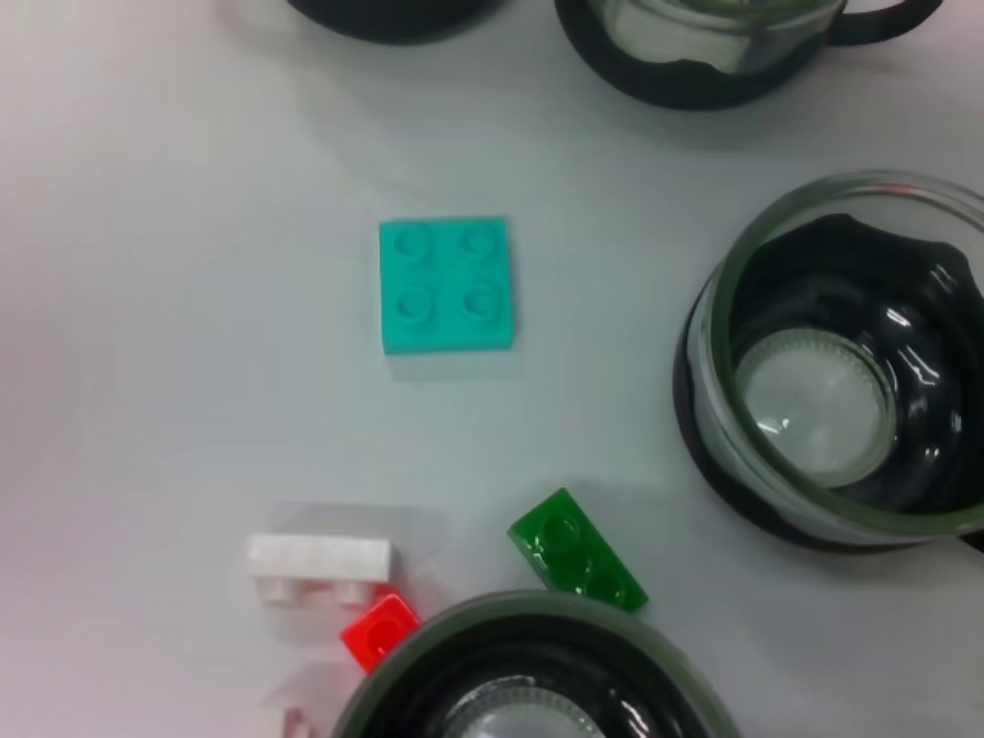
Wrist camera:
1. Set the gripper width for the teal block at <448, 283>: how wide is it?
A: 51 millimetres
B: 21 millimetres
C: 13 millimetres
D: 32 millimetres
D
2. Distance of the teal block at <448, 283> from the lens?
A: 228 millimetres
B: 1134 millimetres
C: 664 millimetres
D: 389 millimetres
A
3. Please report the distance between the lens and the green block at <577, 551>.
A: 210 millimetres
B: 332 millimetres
A
